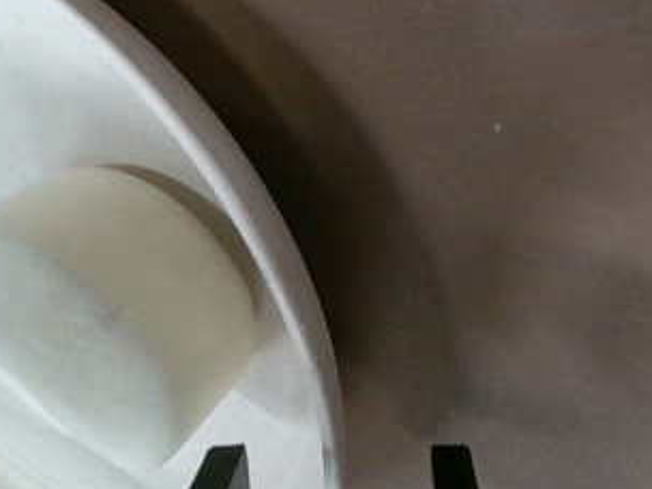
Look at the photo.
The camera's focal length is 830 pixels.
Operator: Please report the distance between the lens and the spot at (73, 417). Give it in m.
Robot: 0.183
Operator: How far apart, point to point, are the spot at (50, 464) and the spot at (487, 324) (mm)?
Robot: 161
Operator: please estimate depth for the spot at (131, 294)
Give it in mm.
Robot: 169
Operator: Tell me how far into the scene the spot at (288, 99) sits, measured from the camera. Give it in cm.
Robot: 16.1
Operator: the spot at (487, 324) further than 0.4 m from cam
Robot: no
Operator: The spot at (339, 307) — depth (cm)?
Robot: 18.2
